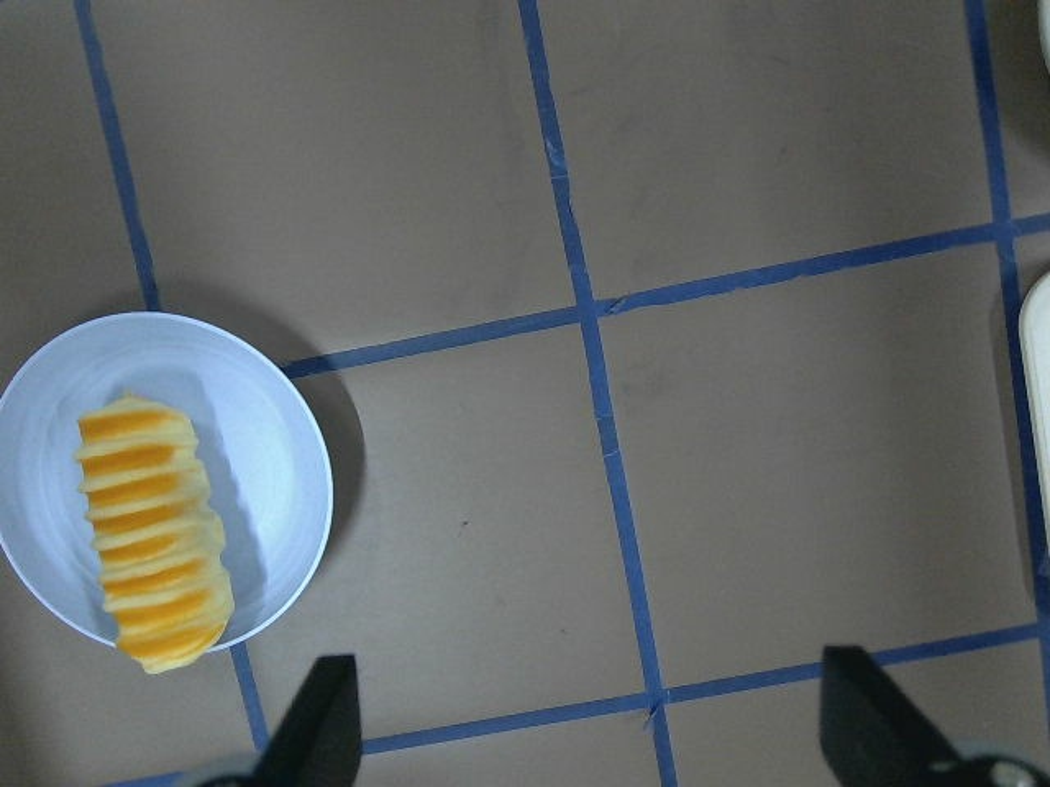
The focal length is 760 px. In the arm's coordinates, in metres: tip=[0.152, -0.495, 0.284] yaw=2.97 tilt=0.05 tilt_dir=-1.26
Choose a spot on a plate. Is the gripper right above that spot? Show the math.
Plate: pixel (260, 450)
Going straight down, the gripper lands at: (563, 460)
Gap right in the image ≈ -0.178 m
Gap up in the image ≈ 0.010 m
Image right, in the arm's axes = (cos(yaw), sin(yaw)) = (cos(2.97), sin(2.97)) = (-0.985, 0.171)
Image up, in the arm's axes = (-sin(yaw), cos(yaw)) = (-0.171, -0.985)
Move = gap right * image right + gap up * image up = -0.178 * (-0.985, 0.171) + 0.010 * (-0.171, -0.985) = (0.174, -0.040) m
Goal = tip + move = (0.152, -0.495) + (0.174, -0.040) = (0.326, -0.535) m
Distance to move = sqrt(0.174^2 + (-0.040)^2) = 0.179 m
Lined up (within 0.02 m)? 0.179 >= 0.02, so no
